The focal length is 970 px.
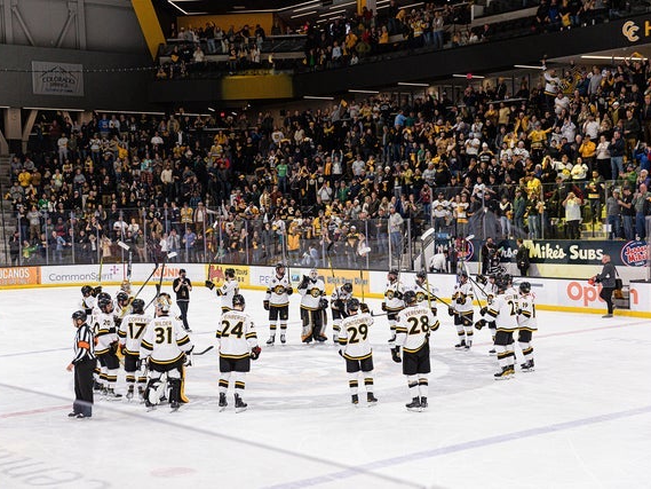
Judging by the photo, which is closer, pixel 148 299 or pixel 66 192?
pixel 148 299

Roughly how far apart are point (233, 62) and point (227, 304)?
23.1 metres

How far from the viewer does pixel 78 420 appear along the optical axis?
539 centimetres

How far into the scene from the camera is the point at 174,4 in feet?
136

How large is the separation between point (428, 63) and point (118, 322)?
71.6ft

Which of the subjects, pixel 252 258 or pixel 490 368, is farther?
pixel 252 258

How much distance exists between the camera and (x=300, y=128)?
3609 centimetres

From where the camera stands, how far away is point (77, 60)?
132 ft

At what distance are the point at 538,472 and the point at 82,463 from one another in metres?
5.09

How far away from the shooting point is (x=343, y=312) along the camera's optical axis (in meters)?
16.3

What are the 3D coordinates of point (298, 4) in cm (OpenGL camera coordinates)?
(-119, 1040, -4187)

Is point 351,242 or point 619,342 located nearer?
point 619,342

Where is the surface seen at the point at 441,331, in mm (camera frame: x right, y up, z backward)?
(2327, -1751, -19503)

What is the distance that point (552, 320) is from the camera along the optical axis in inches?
796

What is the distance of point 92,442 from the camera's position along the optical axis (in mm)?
5248

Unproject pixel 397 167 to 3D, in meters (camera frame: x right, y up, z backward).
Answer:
(2.18, 2.32, -29.25)

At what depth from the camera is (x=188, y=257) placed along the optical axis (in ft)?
103

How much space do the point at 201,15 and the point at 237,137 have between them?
27.5 feet

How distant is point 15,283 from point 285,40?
605 inches

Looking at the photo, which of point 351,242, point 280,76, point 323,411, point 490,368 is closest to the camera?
point 323,411

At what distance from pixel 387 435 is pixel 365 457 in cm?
99

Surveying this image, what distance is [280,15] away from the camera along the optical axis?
44.2 metres

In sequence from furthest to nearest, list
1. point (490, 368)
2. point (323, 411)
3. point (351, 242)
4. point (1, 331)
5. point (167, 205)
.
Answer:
1. point (167, 205)
2. point (351, 242)
3. point (1, 331)
4. point (490, 368)
5. point (323, 411)
